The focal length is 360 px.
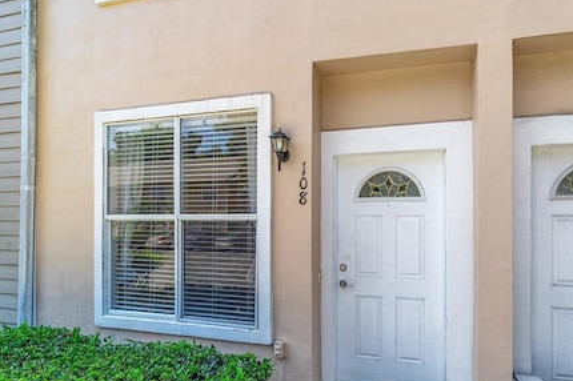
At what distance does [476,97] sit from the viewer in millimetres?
2603

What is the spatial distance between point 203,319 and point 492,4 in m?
3.37

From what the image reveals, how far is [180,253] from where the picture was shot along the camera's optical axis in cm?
337

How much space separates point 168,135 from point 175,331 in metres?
1.77

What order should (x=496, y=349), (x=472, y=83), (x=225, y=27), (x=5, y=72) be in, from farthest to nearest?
(x=5, y=72) → (x=225, y=27) → (x=472, y=83) → (x=496, y=349)

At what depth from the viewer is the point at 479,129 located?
2.48 meters

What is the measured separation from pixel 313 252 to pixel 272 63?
1.59 m

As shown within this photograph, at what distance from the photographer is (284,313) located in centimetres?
289

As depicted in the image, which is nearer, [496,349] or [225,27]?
[496,349]

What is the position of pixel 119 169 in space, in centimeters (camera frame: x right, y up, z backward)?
(-157, 17, -371)

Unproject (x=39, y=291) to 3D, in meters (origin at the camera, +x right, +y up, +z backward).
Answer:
(-2.46, -1.04, -3.88)

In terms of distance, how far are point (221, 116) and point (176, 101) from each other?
46 centimetres

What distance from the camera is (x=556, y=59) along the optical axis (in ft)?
8.55

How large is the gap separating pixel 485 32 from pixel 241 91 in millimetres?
1922

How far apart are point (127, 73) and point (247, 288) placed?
2.29 m

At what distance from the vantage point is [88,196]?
3.76 metres

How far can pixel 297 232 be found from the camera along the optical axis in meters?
2.90

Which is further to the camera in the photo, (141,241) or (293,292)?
(141,241)

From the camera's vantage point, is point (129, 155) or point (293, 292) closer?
point (293, 292)

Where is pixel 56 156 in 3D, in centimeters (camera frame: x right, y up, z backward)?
(-224, 30, -393)

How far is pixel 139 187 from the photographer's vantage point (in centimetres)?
362

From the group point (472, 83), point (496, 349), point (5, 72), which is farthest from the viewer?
point (5, 72)

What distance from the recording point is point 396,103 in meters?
3.00
